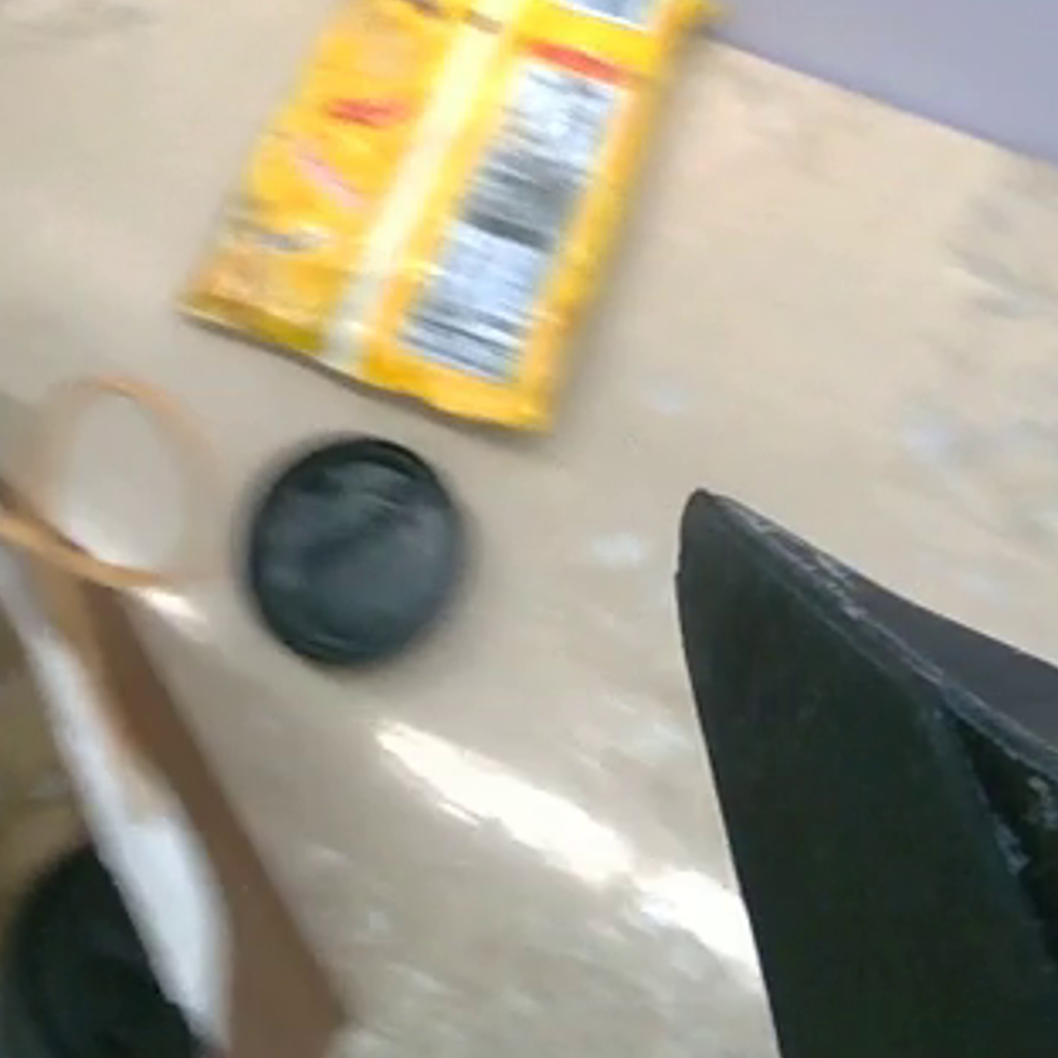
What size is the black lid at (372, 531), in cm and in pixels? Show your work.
Physical span ≈ 9.7 cm
Endpoints: (269, 635), (437, 467)
Span in the image = sqrt((437 - 269)^2 + (635 - 467)^2) = 238 px
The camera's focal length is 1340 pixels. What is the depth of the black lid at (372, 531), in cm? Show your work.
Distance from the camera = focal length * physical span / span in the image = 1340 * 9.7 / 238 = 54.6 cm
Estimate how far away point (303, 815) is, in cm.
52.7
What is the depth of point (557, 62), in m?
0.607
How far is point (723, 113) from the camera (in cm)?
62.6
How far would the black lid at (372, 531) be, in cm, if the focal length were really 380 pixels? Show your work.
Distance from the camera = focal length * physical span / span in the image = 380 * 9.7 / 238 = 15.5 cm
